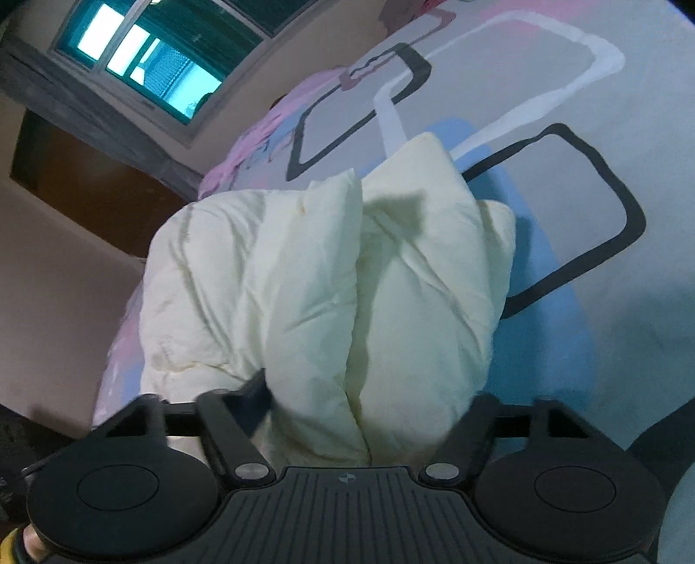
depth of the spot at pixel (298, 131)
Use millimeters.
558
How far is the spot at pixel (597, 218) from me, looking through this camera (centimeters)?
14
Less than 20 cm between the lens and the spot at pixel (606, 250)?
yep
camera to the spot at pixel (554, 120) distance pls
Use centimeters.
19
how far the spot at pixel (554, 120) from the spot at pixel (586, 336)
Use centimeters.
17
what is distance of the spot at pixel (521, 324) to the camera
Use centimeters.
16
